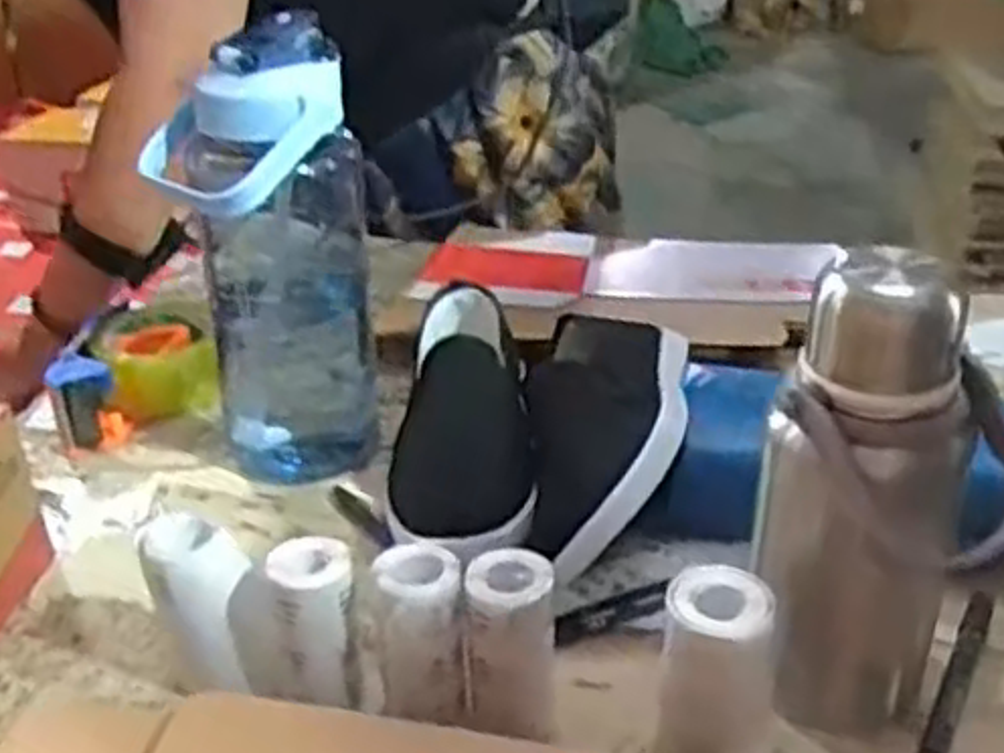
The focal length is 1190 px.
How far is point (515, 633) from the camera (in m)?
0.575
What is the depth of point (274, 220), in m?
0.733
